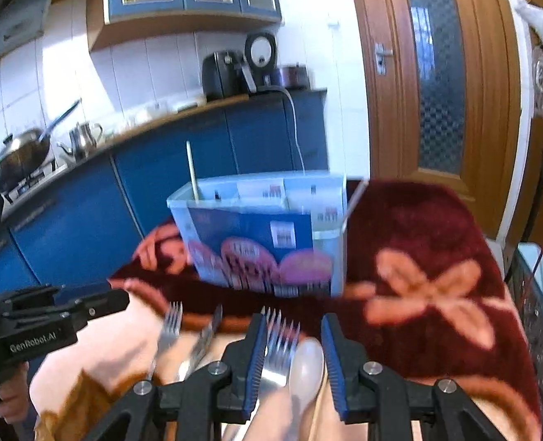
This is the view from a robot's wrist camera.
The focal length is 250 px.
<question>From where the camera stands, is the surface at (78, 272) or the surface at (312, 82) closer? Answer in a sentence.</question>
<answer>Out of the surface at (78, 272) and the surface at (312, 82), closest to the camera is the surface at (78, 272).</answer>
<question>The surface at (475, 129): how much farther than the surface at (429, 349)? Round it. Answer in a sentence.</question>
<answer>Along the optical axis, the surface at (475, 129) lies beyond the surface at (429, 349) by 76 centimetres.</answer>
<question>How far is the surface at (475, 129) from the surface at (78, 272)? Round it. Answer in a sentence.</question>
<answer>Going straight from the surface at (475, 129) to the surface at (78, 272) covers 176 centimetres.</answer>
